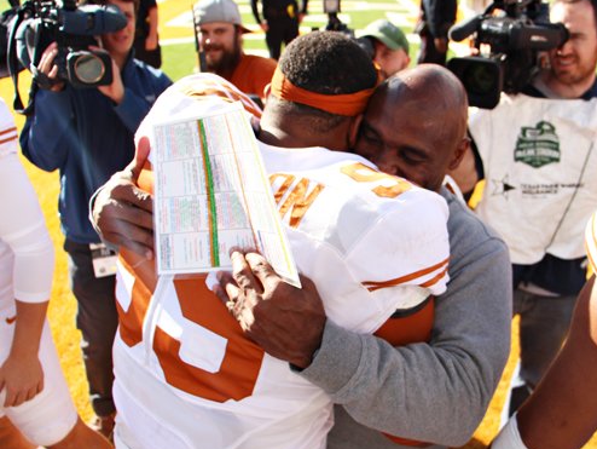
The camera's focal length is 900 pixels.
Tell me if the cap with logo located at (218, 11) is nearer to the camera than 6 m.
yes

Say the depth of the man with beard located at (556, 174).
2.76 m

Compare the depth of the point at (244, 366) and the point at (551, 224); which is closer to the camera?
the point at (244, 366)

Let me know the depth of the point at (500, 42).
2.70 m

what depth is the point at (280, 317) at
1.60 m

